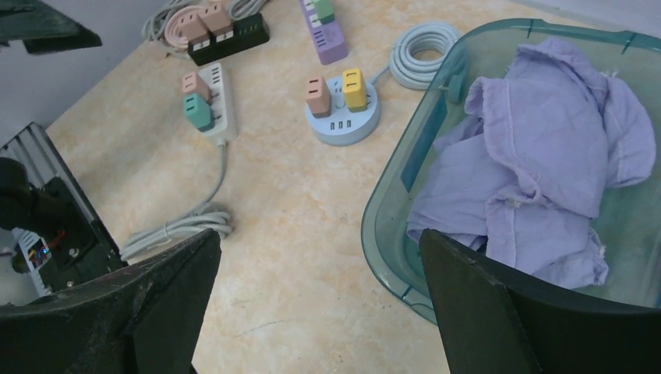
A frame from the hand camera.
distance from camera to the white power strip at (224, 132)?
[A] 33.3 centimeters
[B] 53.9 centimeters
[B]
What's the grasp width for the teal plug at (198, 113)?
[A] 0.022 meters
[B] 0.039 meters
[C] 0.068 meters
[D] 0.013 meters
[B]
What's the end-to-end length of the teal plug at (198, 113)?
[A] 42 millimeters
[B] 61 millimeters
[B]
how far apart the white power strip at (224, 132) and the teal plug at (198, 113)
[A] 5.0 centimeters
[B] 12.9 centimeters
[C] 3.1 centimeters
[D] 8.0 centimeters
[A]
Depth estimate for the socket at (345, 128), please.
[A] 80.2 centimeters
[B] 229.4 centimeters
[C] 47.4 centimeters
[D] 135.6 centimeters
[C]
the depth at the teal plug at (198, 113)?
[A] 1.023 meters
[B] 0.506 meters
[B]
